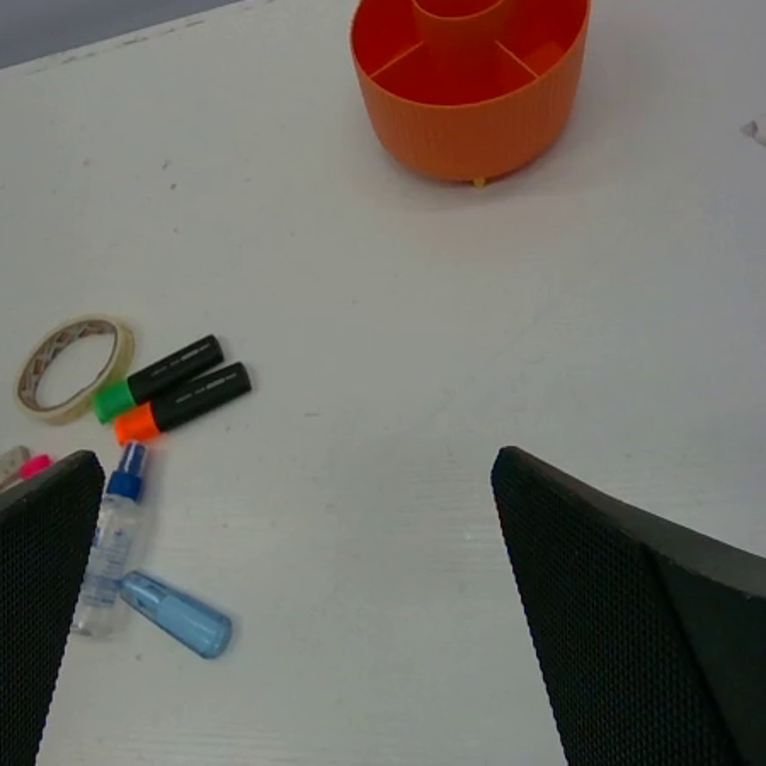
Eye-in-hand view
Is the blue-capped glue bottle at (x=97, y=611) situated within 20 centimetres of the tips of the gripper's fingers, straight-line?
no

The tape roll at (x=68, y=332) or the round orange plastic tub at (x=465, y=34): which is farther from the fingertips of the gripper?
the tape roll

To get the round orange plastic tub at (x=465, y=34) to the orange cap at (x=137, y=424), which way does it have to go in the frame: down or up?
down

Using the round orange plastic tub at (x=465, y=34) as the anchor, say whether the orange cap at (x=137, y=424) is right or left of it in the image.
left

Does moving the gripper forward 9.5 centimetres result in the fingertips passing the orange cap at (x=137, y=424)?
no

